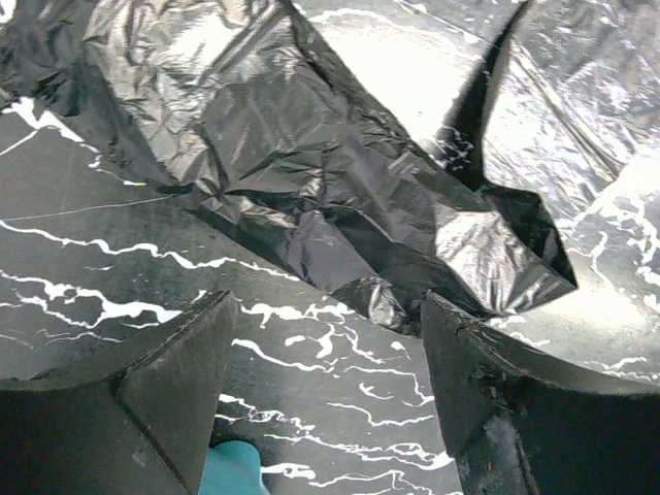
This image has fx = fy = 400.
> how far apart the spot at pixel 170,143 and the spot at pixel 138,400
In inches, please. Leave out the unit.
5.8
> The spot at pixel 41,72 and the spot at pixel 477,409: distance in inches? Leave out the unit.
8.4
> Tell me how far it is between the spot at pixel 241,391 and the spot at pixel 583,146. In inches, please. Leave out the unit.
10.1
